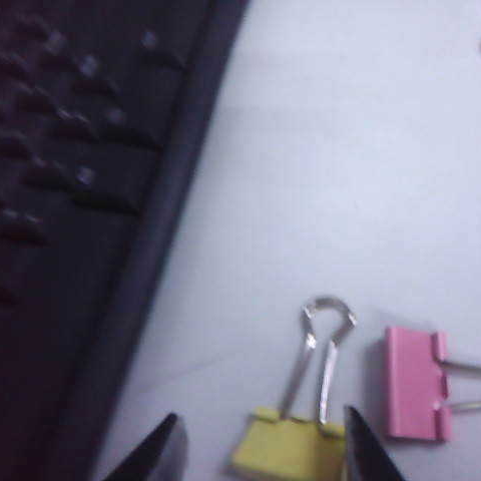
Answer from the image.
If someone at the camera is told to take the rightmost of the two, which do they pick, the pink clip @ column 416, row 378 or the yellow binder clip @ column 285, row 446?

the pink clip

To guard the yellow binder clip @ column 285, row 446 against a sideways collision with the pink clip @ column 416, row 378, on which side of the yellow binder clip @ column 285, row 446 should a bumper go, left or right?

right

